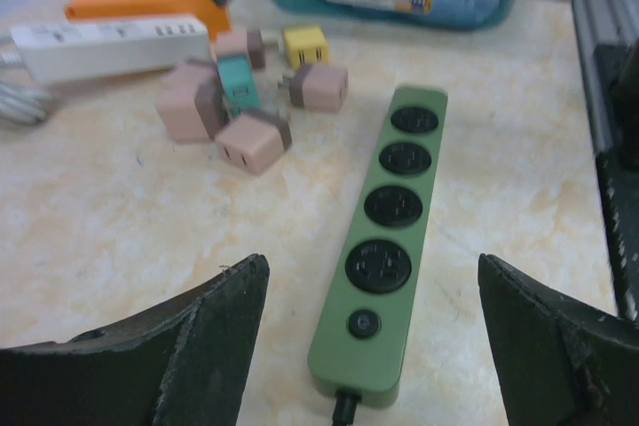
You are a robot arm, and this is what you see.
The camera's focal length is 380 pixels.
Operator: If the green socket strip near 355,357 is struck on the side facing away from the white socket strip near 89,49, which way does it get knocked from the camera's view, left or right? Return JSON.
Robot: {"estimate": "left"}
Operator: If every pixel's x is replaced by image width minus x, does the white socket strip near 89,49 then sit to the right or left of the pink USB plug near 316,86? Return JSON.
Robot: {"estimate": "right"}
Operator: In a top-to-bottom list of what's in the photo, would the white socket strip near 89,49 be placed ahead of the green socket strip near 355,357? Return JSON.
Robot: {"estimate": "yes"}
Operator: With pixel x growing to the right, is the gripper's x-coordinate larger or smaller than the pink USB plug's in the camera image? Return JSON.
Robot: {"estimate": "larger"}
Operator: Suppose the image is mirrored top-to-bottom; is the green socket strip near 355,357 then positioned higher in it than the pink USB plug? Return JSON.
Robot: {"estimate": "yes"}
